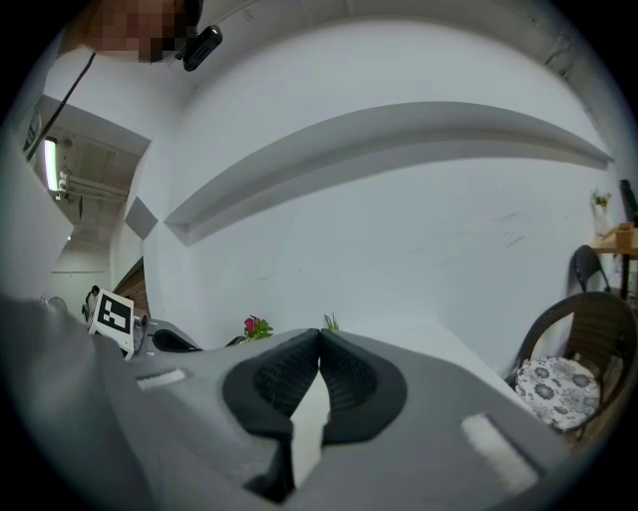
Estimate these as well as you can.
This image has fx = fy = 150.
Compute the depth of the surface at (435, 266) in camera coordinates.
roughly 442 millimetres
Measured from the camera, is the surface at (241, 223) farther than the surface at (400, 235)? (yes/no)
yes
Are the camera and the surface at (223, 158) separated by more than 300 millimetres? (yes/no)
yes
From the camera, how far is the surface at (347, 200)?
roughly 529 millimetres
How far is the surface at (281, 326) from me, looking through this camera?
roughly 582 millimetres
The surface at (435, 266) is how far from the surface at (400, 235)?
roughly 166 millimetres
